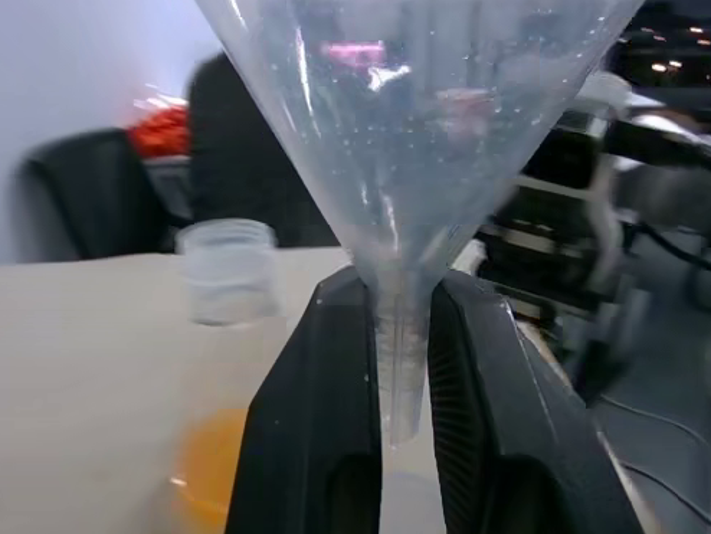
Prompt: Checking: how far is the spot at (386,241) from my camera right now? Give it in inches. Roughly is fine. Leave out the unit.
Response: 3

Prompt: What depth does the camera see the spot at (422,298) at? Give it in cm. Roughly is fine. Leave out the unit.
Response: 9

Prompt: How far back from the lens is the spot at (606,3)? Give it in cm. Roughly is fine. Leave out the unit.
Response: 8

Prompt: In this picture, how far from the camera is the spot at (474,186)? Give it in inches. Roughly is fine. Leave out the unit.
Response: 3

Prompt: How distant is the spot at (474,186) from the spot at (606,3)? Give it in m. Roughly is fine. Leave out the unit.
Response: 0.03

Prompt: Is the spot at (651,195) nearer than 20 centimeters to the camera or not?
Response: no

